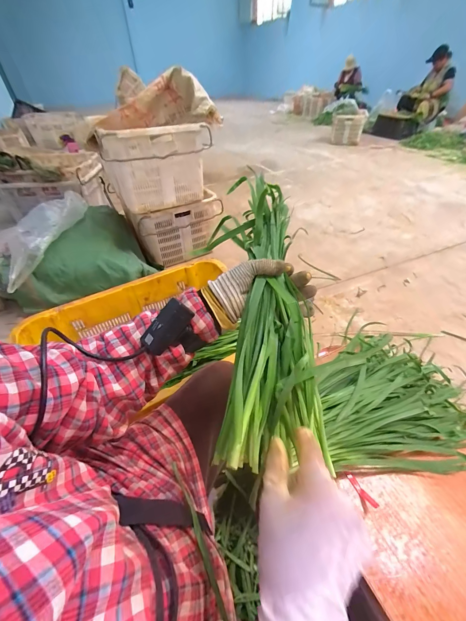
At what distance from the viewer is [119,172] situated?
122.8 centimetres

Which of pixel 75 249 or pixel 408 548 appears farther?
pixel 75 249

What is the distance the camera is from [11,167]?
6.533 ft

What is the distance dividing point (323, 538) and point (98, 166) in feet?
9.227

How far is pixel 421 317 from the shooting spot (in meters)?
1.228

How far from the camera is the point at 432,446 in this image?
1.773 ft

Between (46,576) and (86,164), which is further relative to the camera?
(86,164)

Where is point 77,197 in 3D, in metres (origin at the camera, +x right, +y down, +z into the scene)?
(-0.950, -0.691, 1.598)

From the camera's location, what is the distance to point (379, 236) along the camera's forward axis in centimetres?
180.4

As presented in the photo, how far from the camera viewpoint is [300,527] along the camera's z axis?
0.624 feet

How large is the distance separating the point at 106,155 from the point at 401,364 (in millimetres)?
1370

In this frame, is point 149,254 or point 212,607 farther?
point 149,254

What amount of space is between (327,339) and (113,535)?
1099mm

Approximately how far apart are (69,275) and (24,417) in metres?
1.280

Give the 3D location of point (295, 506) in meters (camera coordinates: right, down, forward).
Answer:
(0.047, 0.149, 0.199)

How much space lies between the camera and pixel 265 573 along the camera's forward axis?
186 mm

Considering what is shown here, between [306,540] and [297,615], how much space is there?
0.037m

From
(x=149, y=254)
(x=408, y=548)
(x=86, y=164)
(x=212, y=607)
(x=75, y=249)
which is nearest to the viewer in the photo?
(x=212, y=607)

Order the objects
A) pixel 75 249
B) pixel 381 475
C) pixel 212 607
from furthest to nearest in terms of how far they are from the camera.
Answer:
pixel 75 249 > pixel 381 475 > pixel 212 607

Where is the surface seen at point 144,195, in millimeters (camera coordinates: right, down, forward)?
(-451, -589, 1336)

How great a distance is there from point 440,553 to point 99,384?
1.997 feet

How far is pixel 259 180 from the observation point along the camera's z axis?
17.52 inches

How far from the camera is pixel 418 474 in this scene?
0.516 metres
